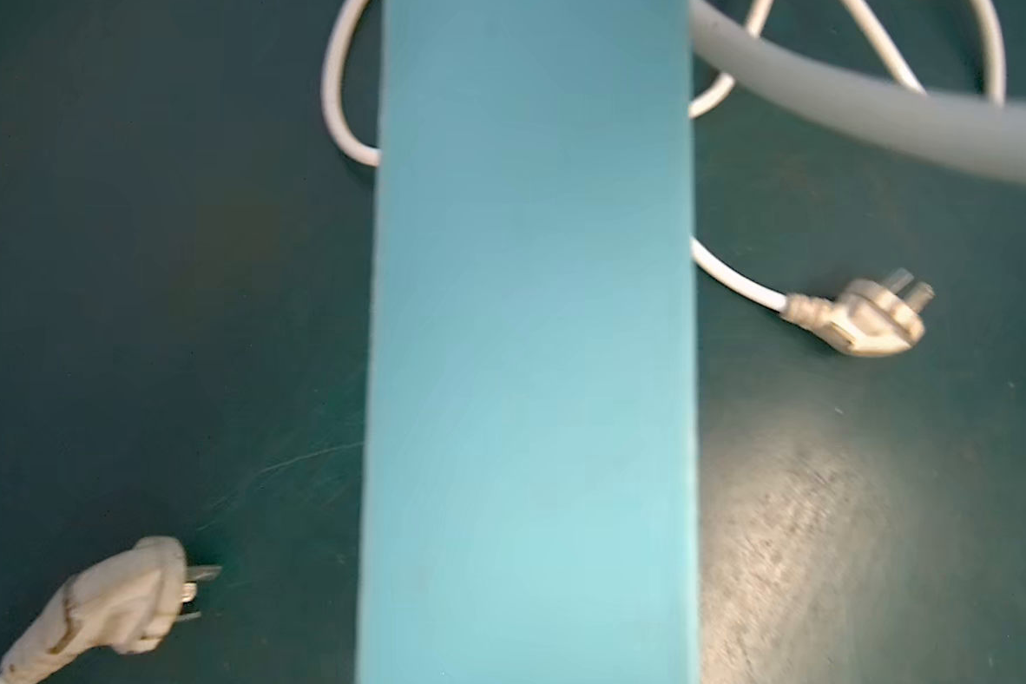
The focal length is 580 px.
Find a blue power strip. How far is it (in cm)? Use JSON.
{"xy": [529, 272], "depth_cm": 6.6}
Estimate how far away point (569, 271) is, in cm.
6.6
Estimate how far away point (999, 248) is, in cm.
29.7
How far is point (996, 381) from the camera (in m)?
0.281
